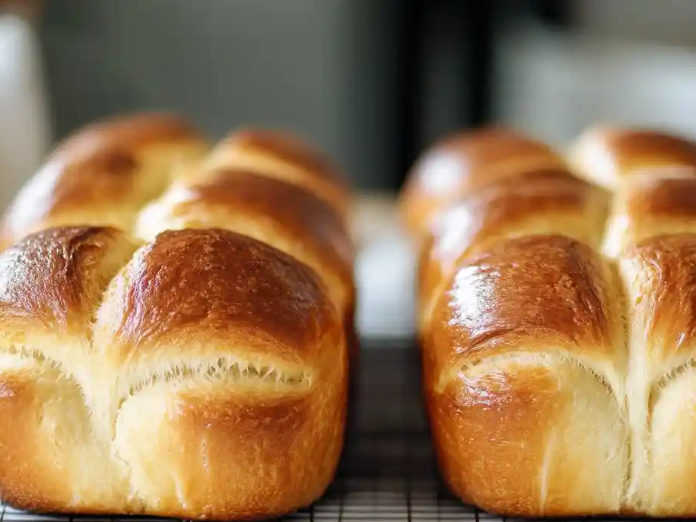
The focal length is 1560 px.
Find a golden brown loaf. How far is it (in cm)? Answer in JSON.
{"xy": [165, 328], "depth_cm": 45.9}
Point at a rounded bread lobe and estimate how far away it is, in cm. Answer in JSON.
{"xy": [220, 297], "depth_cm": 46.5}
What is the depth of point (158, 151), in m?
0.612
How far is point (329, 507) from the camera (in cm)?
48.8
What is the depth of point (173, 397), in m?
0.462
